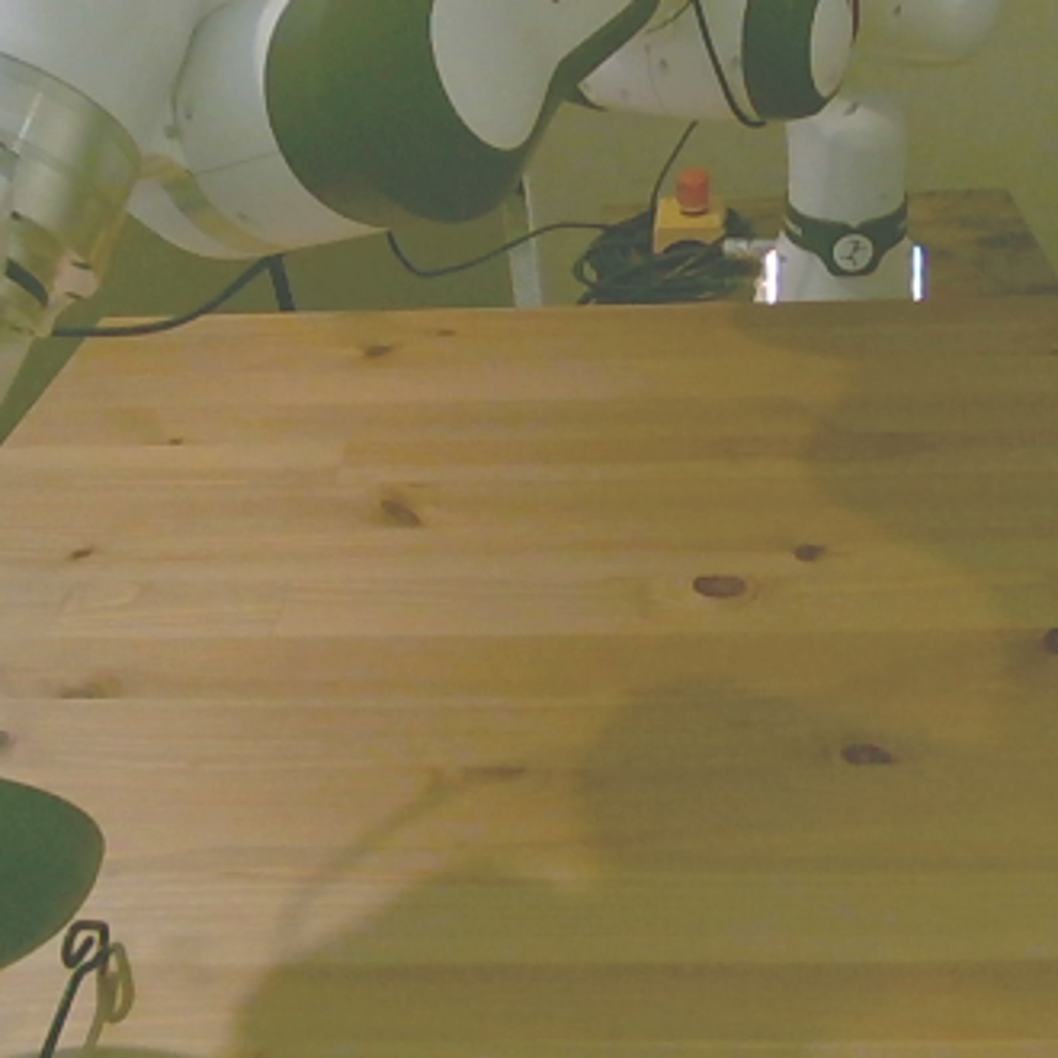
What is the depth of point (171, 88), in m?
0.438
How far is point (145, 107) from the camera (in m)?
0.417
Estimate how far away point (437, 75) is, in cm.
40.0
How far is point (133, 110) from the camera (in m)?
0.405
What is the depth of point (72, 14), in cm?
38.8
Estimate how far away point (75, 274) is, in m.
0.402
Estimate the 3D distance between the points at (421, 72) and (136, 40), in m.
0.096
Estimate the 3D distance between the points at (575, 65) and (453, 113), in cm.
9.6
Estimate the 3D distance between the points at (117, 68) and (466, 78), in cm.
11.2
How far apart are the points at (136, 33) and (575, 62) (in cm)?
16.2
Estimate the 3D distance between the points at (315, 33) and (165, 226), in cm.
12.4
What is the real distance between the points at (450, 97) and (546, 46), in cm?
7.3
